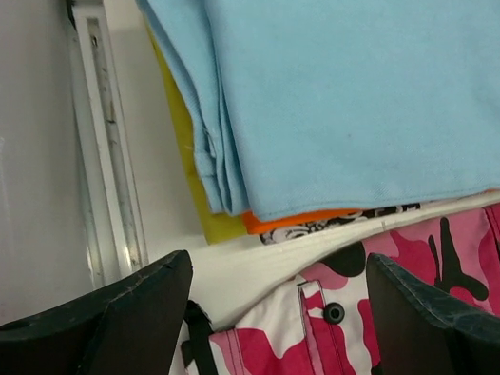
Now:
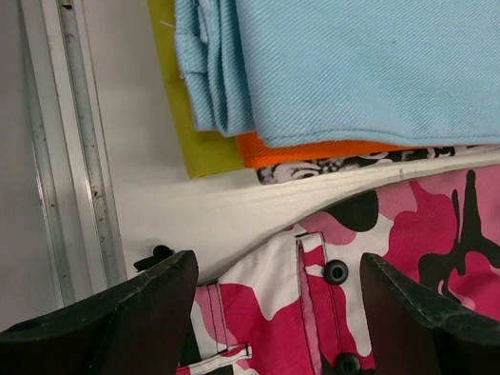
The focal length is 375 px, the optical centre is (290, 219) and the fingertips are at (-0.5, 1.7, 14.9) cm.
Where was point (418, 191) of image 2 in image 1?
[398, 239]
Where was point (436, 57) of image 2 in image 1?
[384, 141]
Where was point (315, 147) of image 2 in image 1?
[296, 217]
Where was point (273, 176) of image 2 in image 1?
[272, 238]
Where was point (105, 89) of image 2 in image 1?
[140, 181]
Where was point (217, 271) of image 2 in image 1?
[234, 319]
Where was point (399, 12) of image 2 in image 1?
[351, 114]
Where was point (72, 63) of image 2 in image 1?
[115, 162]
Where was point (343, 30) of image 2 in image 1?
[310, 133]
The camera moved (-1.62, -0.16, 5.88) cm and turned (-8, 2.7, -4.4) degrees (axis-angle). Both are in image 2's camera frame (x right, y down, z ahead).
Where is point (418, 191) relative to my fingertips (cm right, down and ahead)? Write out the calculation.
In image 1: (398, 239)
Lens distortion: small
Corrected for the turn = (398, 239) rotated by (8, -2.7, 4.4) degrees = (379, 194)
Disparity in x = 379 - 418 = -39 px
Pixels from centre = 379 - 290 = 89 px
Depth = (focal length × move right - pixels from centre × move ahead) / disparity = (375 × (-1.62) - 89 × 5.88) / (-39) = (-607.5 - 523.32) / (-39) = -1130.82 / (-39) = 29.0 cm
Right of the camera = (x - centre x) × depth / focal length = (418 - 290) × 29.0 / 375 = 9.9 cm
Down from the camera = (y - centre y) × depth / focal length = (191 - 219) × 29.0 / 375 = -2.2 cm
Offset = (right, down, depth) - fingertips = (9.9, -2.2, 29.0) - (-0.5, 1.7, 14.9) = (10.4, -3.9, 14.1) cm
Would the fingertips close on that exact spot? no
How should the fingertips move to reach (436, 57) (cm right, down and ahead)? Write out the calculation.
In image 1: (384, 141)
Lens distortion: small
Corrected for the turn = (384, 141) rotated by (8, -2.7, 4.4) degrees = (377, 93)
Disparity in x = 377 - 436 = -59 px
Pixels from centre = 377 - 290 = 87 px
Depth = (focal length × move right - pixels from centre × move ahead) / disparity = (375 × (-1.62) - 87 × 5.88) / (-59) = (-607.5 - 511.56) / (-59) = -1119.06 / (-59) = 19.0 cm
Right of the camera = (x - centre x) × depth / focal length = (436 - 290) × 19.0 / 375 = 7.4 cm
Down from the camera = (y - centre y) × depth / focal length = (57 - 219) × 19.0 / 375 = -8.2 cm
Offset = (right, down, depth) - fingertips = (7.4, -8.2, 19.0) - (-0.5, 1.7, 14.9) = (7.9, -9.9, 4.1) cm
Would the fingertips close on that exact spot? no
